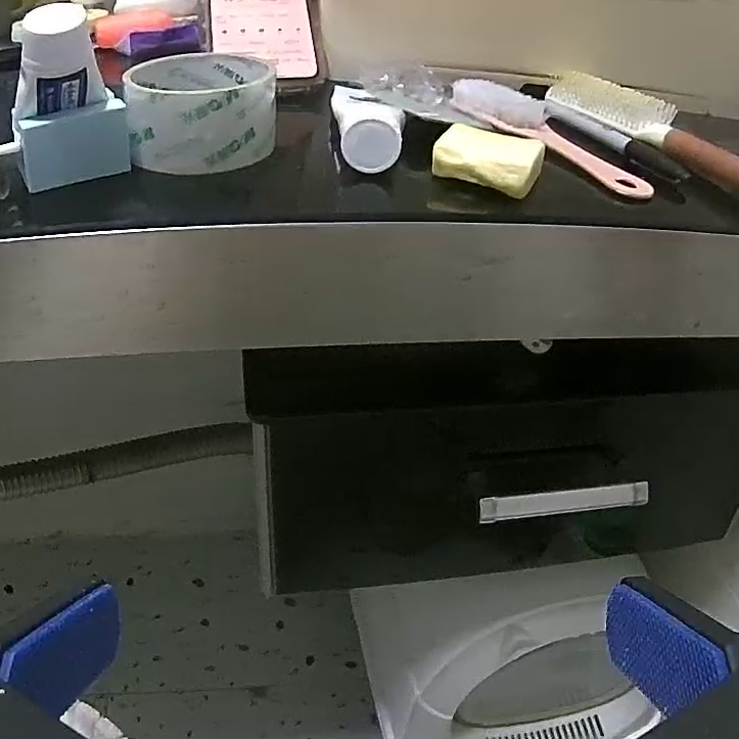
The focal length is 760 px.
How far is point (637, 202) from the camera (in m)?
0.374
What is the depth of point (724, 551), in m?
0.696
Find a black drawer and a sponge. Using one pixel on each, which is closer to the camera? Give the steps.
Black drawer: at (404, 465), depth: about 54.2 cm
Sponge: at (477, 155), depth: about 36.1 cm
Compare the depths: 36.1 < 54.2
Answer: sponge
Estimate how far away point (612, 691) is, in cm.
80.7
